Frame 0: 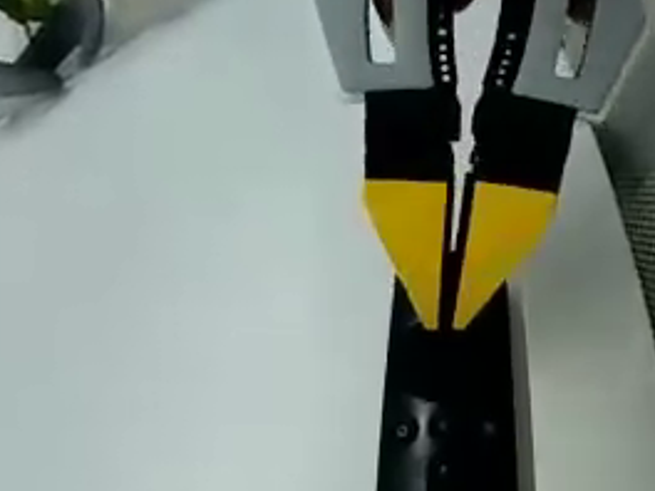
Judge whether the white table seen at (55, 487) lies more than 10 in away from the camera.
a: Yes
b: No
b
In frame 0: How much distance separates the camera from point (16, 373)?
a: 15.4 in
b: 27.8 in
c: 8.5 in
c
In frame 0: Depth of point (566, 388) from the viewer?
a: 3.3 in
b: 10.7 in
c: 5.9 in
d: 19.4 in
c
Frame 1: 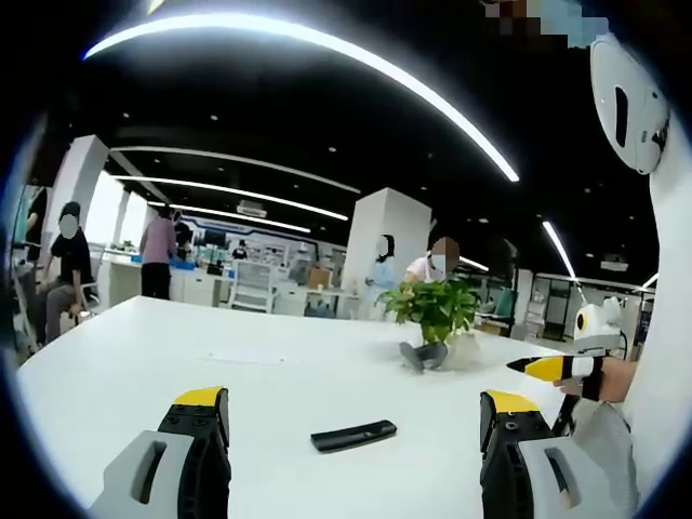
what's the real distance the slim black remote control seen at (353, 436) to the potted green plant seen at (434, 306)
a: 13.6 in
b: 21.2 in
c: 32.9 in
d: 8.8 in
b
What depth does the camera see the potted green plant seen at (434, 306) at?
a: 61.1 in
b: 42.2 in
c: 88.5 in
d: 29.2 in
d
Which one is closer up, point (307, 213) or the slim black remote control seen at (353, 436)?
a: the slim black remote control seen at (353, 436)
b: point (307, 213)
a
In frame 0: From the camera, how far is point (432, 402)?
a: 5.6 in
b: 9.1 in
a
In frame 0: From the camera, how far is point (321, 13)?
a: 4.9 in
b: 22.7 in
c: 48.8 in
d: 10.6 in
a
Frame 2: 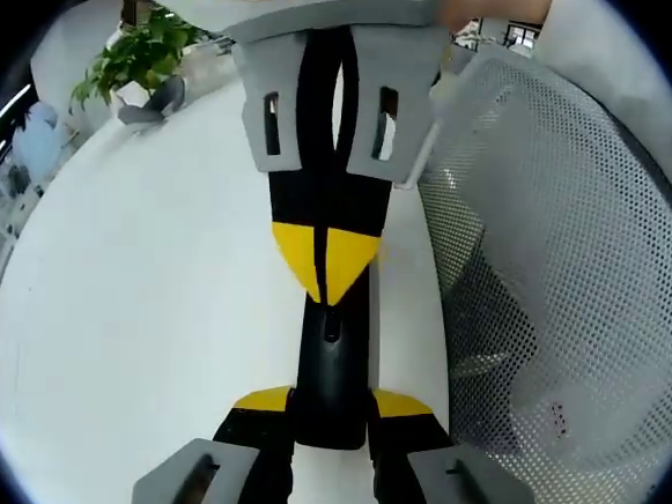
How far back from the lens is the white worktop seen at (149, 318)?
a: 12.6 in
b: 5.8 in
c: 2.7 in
b
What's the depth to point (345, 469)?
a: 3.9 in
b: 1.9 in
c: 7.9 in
a
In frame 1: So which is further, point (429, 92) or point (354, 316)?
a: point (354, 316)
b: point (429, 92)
a
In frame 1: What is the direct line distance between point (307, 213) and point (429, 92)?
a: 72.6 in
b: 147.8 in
b
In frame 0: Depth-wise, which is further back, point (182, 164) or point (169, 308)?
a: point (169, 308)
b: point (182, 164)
b
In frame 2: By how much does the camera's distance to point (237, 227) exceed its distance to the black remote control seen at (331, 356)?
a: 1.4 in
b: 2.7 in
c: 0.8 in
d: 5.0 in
b
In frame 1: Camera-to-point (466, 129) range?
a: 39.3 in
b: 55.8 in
b
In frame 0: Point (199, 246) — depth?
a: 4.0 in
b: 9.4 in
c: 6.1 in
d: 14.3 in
b
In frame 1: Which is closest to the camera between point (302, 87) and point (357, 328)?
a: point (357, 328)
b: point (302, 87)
a
